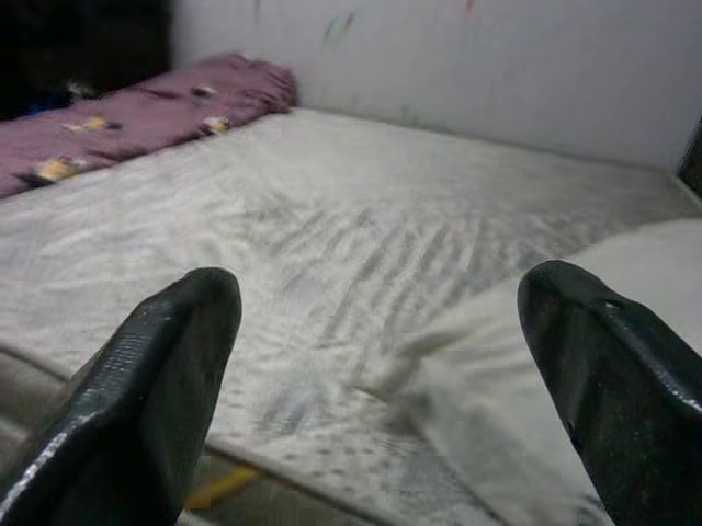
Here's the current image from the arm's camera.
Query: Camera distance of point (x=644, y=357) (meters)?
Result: 0.06 meters
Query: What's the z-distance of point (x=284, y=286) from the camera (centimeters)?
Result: 60 centimeters
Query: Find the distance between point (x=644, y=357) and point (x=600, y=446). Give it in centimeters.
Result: 2 centimeters
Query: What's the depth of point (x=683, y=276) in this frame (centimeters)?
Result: 38 centimeters
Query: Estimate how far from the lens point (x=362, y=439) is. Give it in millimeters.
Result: 396 millimeters
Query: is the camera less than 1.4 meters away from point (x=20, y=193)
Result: yes
